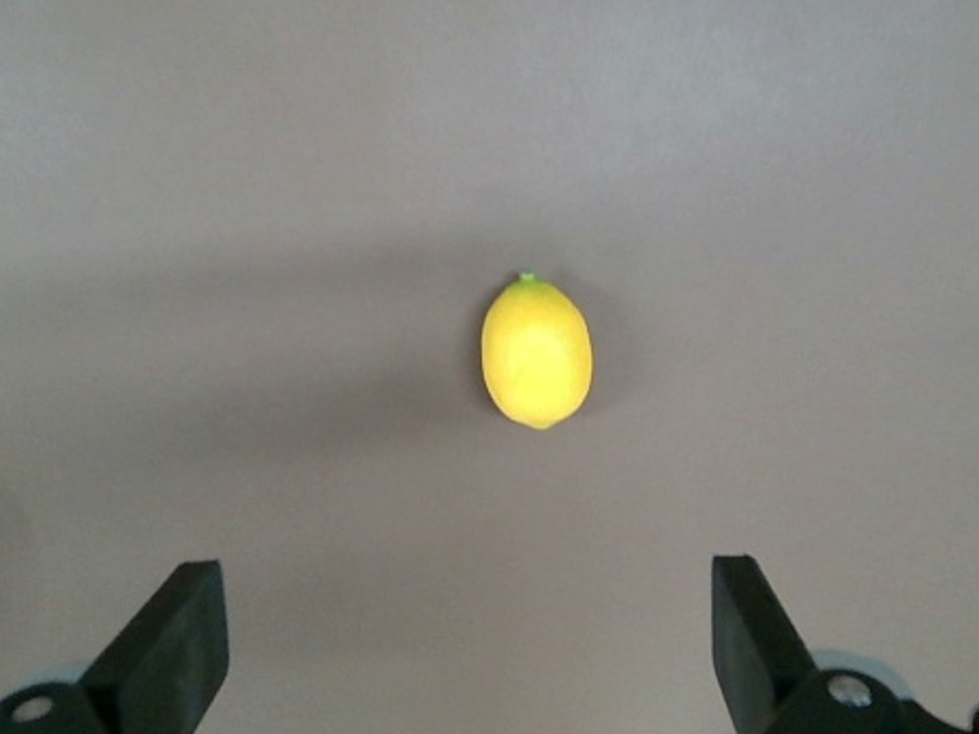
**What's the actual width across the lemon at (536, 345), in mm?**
62 mm

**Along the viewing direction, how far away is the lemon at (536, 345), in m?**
0.457 m

